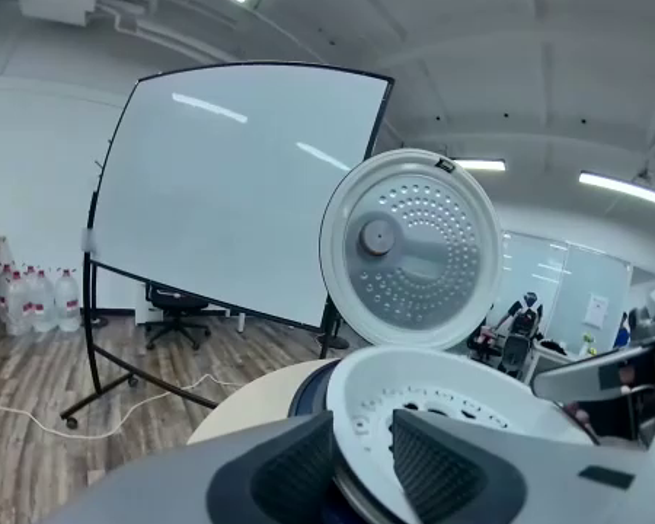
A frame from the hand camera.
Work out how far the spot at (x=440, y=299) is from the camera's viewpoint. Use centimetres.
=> 27.0 centimetres
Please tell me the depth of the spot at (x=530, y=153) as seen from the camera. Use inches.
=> 99.8 inches
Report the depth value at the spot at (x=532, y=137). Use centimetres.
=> 210.3 centimetres
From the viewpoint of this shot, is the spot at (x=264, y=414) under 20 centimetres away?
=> nope
